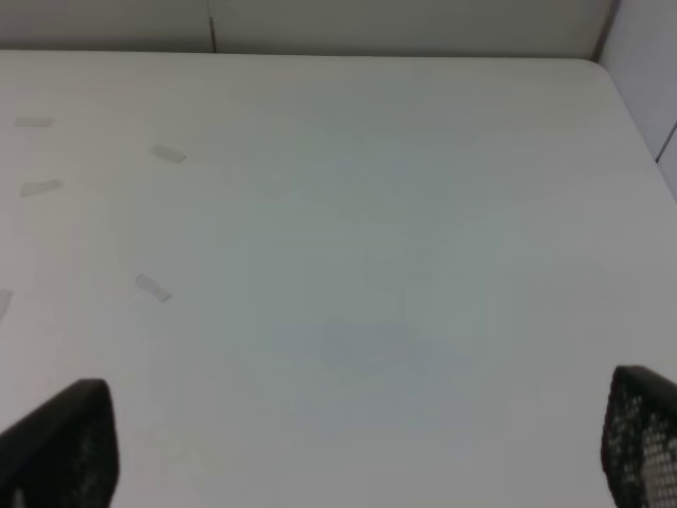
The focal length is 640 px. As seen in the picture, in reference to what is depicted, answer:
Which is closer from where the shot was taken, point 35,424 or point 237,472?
point 35,424

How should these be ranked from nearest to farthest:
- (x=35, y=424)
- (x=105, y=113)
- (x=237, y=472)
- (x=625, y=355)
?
(x=35, y=424), (x=237, y=472), (x=625, y=355), (x=105, y=113)

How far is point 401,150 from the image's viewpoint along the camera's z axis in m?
0.582

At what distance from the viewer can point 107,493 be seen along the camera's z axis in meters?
0.102

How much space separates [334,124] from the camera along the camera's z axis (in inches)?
23.68

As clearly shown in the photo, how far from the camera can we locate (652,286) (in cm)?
49.4

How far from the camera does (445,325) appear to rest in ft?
1.502

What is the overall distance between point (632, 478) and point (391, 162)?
0.482m

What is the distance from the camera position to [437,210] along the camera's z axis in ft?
1.751

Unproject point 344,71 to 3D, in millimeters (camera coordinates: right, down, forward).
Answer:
(3, -187, 659)

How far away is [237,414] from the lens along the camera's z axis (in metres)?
0.403

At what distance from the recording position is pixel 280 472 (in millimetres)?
381

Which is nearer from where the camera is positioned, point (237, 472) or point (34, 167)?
point (237, 472)

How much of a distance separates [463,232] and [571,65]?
11.49 inches

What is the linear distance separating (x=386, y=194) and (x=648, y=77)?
281 mm

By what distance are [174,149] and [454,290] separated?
27.1 cm

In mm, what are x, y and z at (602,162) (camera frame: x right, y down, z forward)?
(236, -83, 587)

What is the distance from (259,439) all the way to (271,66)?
0.403 m

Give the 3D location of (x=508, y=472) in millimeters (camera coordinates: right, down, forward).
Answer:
(100, 131, 390)

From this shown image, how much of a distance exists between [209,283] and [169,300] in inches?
1.21

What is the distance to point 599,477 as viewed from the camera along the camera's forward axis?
39.0cm

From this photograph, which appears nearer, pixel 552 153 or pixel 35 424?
pixel 35 424

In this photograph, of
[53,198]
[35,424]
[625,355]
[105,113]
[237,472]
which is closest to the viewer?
[35,424]
